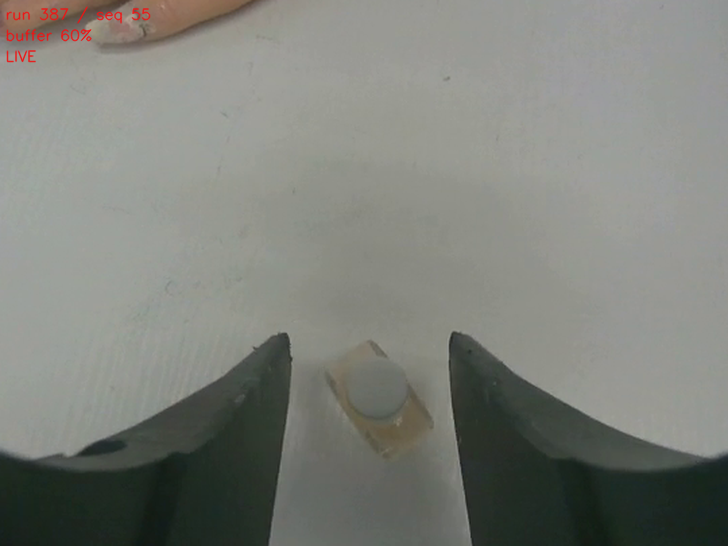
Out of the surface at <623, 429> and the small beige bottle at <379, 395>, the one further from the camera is the surface at <623, 429>.
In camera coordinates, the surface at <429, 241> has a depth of 0.208 m.
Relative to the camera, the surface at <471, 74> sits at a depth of 0.233 m.
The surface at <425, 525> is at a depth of 0.176 m.
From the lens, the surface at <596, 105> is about 0.227 m away.
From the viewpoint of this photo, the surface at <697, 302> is 0.197 m away.
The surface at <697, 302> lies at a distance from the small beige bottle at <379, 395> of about 0.141 m.
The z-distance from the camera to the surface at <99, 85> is 0.237 m.
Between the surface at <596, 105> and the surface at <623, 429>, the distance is 0.136 m.
